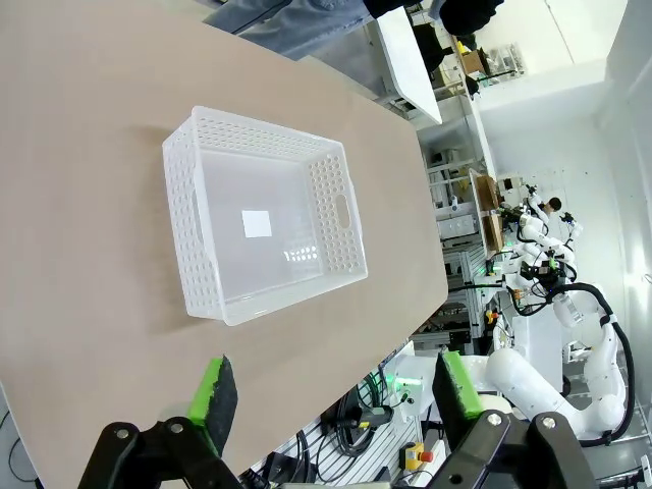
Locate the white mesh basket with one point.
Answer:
[195,233]

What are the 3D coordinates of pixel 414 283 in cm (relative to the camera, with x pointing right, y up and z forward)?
(22.2, -8.6, 91.8)

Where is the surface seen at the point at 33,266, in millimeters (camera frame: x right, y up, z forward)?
(-247, -14, 242)

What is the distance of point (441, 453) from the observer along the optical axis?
1.149m

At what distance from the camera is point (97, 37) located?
302mm

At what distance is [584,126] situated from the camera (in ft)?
9.481

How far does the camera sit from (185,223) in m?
0.353

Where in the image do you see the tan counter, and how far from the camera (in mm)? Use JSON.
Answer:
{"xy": [82, 153], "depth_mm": 293}

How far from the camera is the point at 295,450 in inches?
25.13

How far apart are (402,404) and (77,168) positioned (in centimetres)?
104.0

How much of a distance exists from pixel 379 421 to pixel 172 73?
875 mm

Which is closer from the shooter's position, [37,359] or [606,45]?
[37,359]

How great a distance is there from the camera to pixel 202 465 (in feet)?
0.258

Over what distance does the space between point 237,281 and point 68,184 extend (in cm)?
22.7

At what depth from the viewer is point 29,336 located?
228 millimetres

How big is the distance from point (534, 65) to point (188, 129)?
383.2cm

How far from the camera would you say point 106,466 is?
7.3 cm

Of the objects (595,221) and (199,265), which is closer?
(199,265)

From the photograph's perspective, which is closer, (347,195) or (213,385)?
(213,385)
